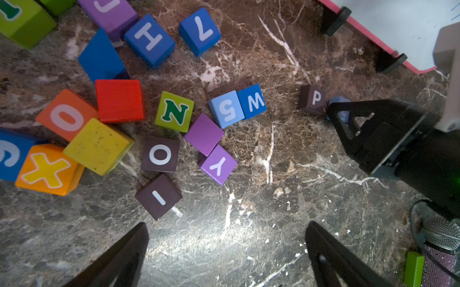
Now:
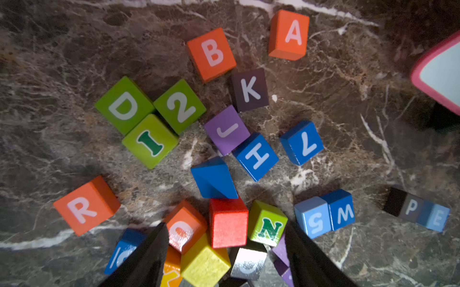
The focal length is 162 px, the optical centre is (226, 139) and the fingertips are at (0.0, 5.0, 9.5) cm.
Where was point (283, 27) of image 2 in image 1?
out of view
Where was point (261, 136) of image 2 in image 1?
[150, 17]
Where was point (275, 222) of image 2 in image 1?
[180, 104]
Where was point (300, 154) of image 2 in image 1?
[198, 39]
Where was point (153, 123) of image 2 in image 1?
out of view
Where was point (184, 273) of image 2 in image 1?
[66, 151]
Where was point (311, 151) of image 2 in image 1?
[208, 37]
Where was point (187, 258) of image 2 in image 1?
[74, 140]
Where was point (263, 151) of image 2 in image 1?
[154, 31]
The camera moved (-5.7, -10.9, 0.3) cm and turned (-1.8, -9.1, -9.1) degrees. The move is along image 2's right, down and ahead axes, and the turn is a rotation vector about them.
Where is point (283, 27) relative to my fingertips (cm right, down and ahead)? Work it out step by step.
In image 1: out of view, so can't triangulate
Depth ≈ 13.5 cm
Right of the camera ≈ 4.9 cm
Down from the camera ≈ -8.8 cm
From the fingertips = (right, down, depth) - fingertips = (4.9, -8.8, 13.5) - (0.0, 5.0, 9.5) = (4.9, -13.8, 4.0) cm
Between the fingers? no
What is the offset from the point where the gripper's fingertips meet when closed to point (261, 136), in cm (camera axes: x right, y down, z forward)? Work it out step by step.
In image 1: (150, 17)
Lens distortion: small
With the camera's turn undone = (150, 17) rotated by (1.8, 9.1, 9.1) degrees = (197, 7)
Parallax in y = 7 - 136 = -129 px
Pixels from centre = 7 - 139 = -132 px
Depth = (focal length × move down - pixels from centre × move ahead) / parallax = (162 × (-10.9) - (-132) × 0.3) / (-129) = (-1765.8 - (-39.6)) / (-129) = -1726.2 / (-129) = 13.4 cm
Right of the camera = (x - centre x) × depth / focal length = (261 - 226) × 13.4 / 162 = 2.9 cm
Down from the camera = (y - centre y) × depth / focal length = (136 - 139) × 13.4 / 162 = -0.2 cm
From the fingertips = (right, down, depth) - fingertips = (2.9, -0.2, 13.4) - (0.0, 5.0, 9.5) = (2.9, -5.2, 3.9) cm
Between the fingers? no
